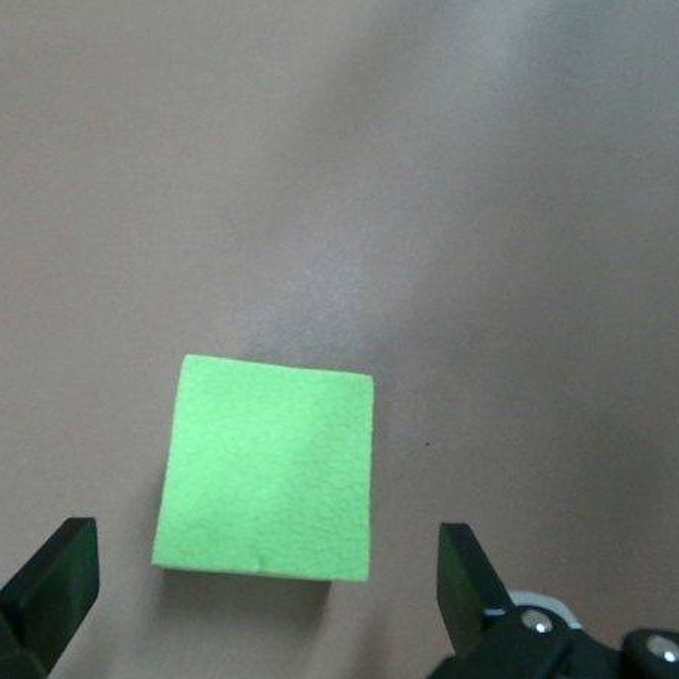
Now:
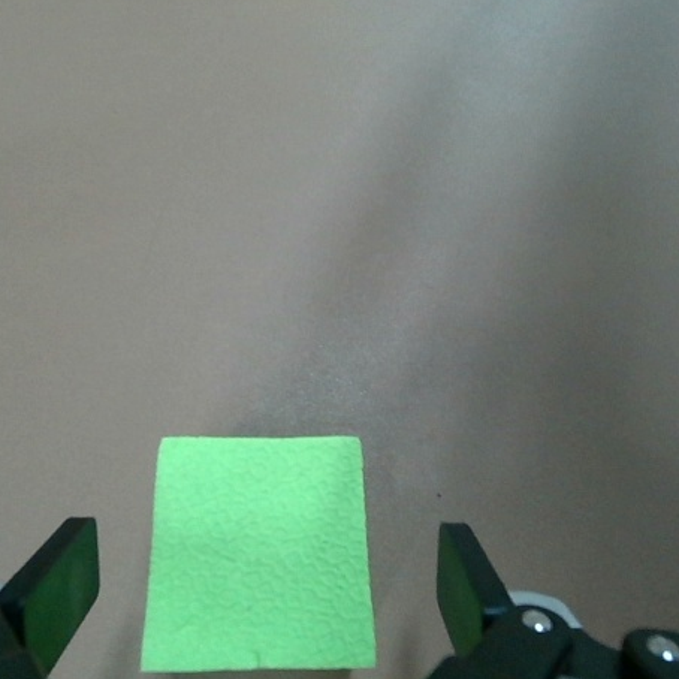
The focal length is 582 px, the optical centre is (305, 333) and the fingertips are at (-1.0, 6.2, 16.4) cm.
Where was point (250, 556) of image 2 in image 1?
[261, 472]
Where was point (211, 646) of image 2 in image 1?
[219, 548]
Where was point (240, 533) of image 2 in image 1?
[253, 450]
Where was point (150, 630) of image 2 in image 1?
[162, 528]
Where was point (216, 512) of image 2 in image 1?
[232, 428]
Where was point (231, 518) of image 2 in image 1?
[246, 435]
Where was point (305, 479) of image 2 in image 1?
[318, 408]
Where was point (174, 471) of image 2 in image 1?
[195, 387]
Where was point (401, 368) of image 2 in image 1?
[405, 322]
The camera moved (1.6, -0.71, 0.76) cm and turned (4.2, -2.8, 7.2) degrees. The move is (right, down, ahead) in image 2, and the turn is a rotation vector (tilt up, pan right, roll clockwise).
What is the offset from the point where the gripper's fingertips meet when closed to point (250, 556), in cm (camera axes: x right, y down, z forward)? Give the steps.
Same point in image 1: (261, 472)
Lens distortion: small
Without the rotation = (261, 472) rotated by (-4.2, 2.8, -7.2) degrees = (310, 520)
Shift in x = 310 − 250 = 60 px
Pixels from centre = 310 − 305 = 5 px
Depth = (focal length × move right − pixels from centre × move ahead) ÷ shift = (582 × 1.6 − 5 × 0.76) ÷ 60 = (931.2 − 3.8) ÷ 60 = 927.4 ÷ 60 = 15.5 cm
Right of the camera = (x − centre x) × depth ÷ focal length = (250 − 305) × 15.5 ÷ 582 = -1.5 cm
Down from the camera = (y − centre y) × depth ÷ focal length = (556 − 333) × 15.5 ÷ 582 = 5.9 cm
Offset = (right, down, depth) − fingertips = (-1.5, 5.9, 15.5) − (-1.0, 6.2, 16.4) = (-0.5, -0.3, -0.9) cm
If I closed now, would that point be between the fingertips? yes
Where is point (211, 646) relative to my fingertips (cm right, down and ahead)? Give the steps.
Same point in image 1: (219, 548)
Lens distortion: small
Without the rotation = (219, 548) rotated by (-4.2, 2.8, -7.2) degrees = (277, 604)
Shift in x = 277 − 211 = 66 px
Pixels from centre = 277 − 305 = -28 px
Depth = (focal length × move right − pixels from centre × move ahead) ÷ shift = (582 × 1.6 − (-28) × 0.76) ÷ 66 = (931.2 − (-21.28)) ÷ 66 = 952.48 ÷ 66 = 14.4 cm
Right of the camera = (x − centre x) × depth ÷ focal length = (211 − 305) × 14.4 ÷ 582 = -2.3 cm
Down from the camera = (y − centre y) × depth ÷ focal length = (646 − 333) × 14.4 ÷ 582 = 7.7 cm
Offset = (right, down, depth) − fingertips = (-2.3, 7.7, 14.4) − (-1.0, 6.2, 16.4) = (-1.3, 1.5, -2.0) cm
If I closed now, would that point be between the fingertips? maybe
